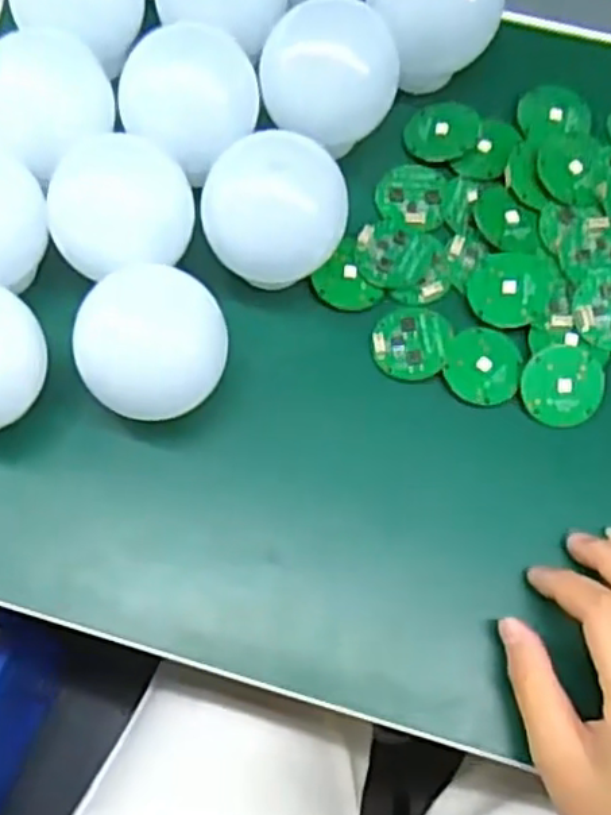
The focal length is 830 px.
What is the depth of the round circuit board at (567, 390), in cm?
36.1
